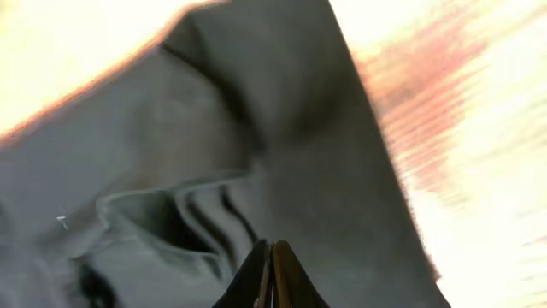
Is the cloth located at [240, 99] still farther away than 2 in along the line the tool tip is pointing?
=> Yes
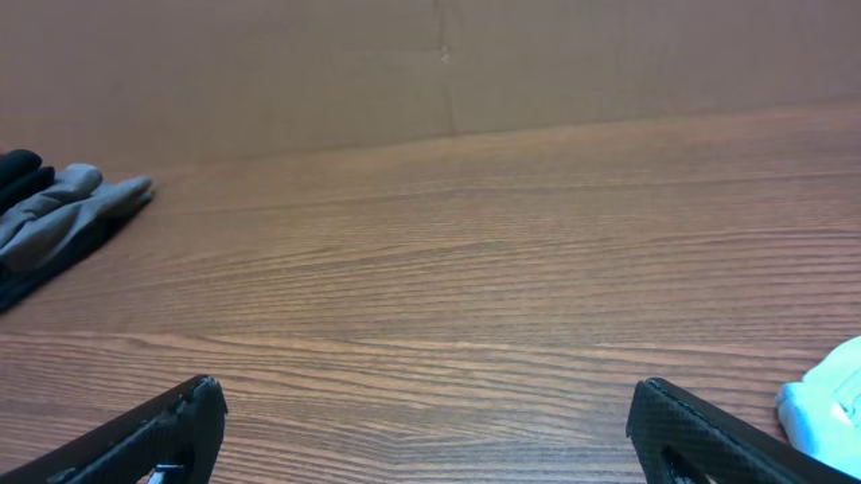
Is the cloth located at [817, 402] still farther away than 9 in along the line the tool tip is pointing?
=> No
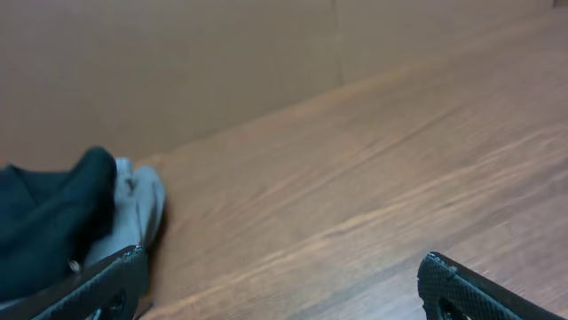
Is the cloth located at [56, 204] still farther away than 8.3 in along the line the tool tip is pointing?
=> No
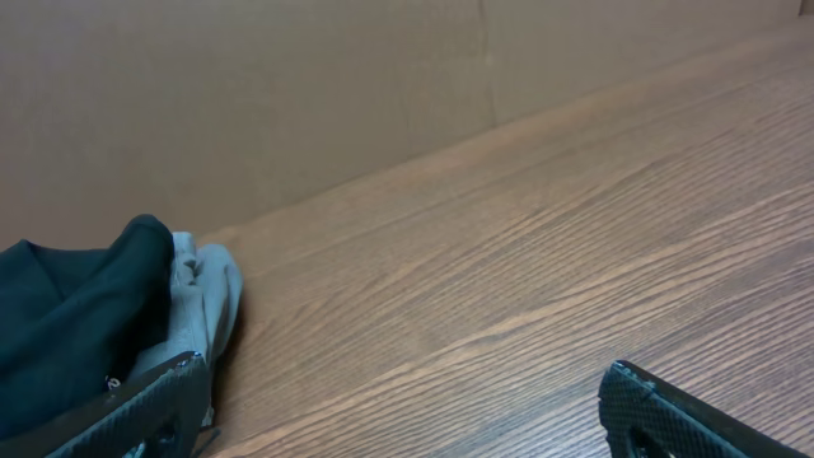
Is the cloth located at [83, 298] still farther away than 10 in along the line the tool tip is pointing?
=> No
